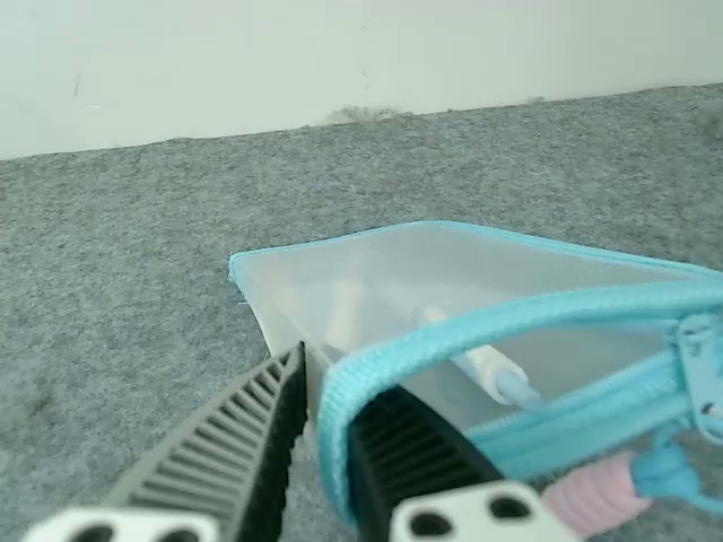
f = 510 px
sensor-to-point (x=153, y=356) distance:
26.8 cm
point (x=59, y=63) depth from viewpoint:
39.8 cm
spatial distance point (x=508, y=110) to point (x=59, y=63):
37.0 cm
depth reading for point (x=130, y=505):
7.7 cm
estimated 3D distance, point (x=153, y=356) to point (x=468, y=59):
34.0 cm
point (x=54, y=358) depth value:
27.1 cm
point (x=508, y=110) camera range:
44.9 cm
